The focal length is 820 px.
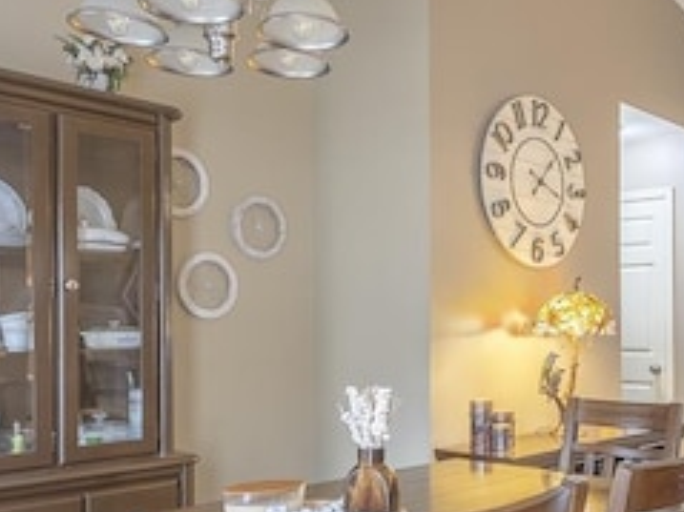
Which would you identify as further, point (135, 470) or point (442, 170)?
point (442, 170)

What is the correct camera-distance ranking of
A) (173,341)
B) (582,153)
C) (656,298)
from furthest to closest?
(656,298)
(582,153)
(173,341)

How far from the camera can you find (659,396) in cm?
502

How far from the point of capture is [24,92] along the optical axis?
2.72m

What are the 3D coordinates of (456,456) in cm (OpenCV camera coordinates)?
(47, 82, 326)

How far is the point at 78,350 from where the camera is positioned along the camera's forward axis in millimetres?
2788

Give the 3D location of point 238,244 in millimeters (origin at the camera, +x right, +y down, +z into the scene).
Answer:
(-396, -34, 3565)

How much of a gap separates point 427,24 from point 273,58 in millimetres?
1549

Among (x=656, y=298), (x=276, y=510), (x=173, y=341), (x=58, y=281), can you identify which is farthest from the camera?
(x=656, y=298)

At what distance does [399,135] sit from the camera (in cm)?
352

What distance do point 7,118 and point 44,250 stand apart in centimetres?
40

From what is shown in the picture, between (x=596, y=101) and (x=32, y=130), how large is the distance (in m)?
2.77

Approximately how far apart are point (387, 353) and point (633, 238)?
2559mm

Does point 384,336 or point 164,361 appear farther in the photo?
point 384,336

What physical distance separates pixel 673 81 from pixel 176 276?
129 inches

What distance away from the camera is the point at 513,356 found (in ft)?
12.1

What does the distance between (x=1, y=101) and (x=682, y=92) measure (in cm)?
389

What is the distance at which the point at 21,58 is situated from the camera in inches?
122

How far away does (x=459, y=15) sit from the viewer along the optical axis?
11.7 feet

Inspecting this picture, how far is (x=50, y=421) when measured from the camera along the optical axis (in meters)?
2.69

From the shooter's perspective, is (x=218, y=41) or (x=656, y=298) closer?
(x=218, y=41)

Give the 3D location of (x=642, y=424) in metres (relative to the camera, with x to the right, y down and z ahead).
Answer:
(0.96, 0.53, 2.45)

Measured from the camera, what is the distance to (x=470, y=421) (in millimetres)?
3423
